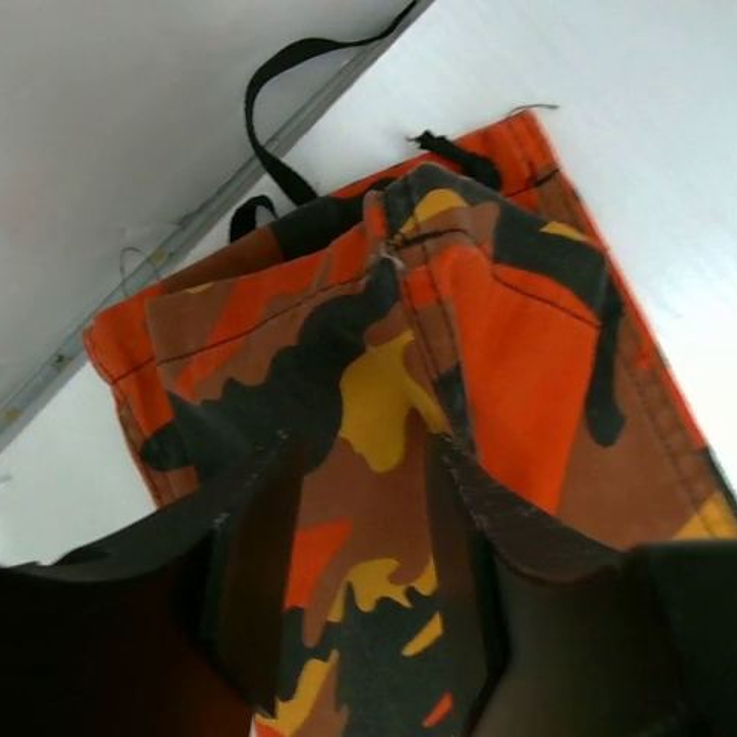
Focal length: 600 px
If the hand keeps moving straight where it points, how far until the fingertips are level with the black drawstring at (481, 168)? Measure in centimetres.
9.0
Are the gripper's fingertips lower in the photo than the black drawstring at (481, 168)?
Yes.
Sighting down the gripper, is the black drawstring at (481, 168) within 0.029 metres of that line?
No.
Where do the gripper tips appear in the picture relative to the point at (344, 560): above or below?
Above.
